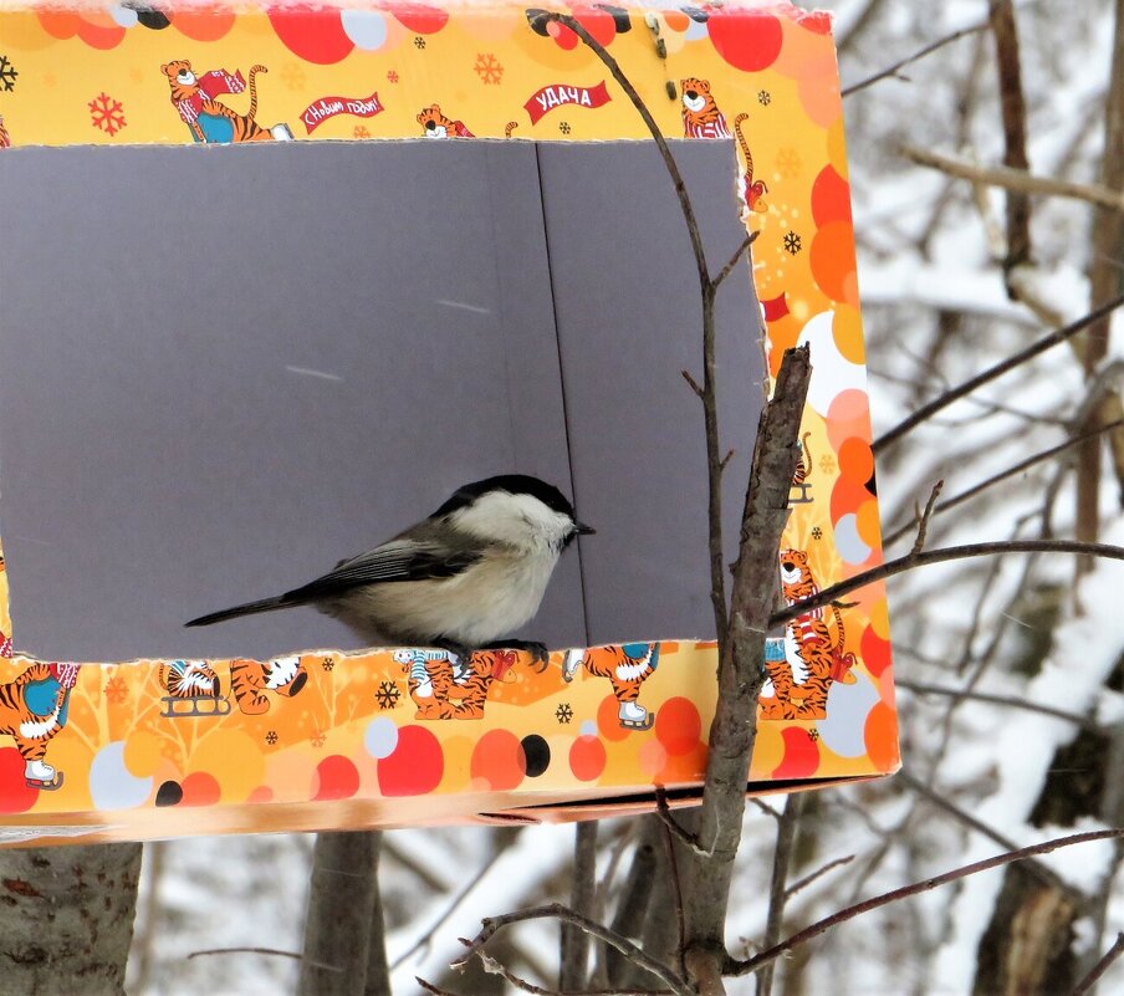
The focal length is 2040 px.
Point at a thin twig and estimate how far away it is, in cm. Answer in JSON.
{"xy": [745, 669], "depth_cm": 55.4}
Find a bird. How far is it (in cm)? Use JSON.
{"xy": [446, 571], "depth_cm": 62.4}
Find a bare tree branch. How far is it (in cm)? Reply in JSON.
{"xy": [709, 316], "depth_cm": 54.7}
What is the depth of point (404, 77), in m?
0.616
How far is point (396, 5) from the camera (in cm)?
62.7
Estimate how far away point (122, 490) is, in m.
0.601
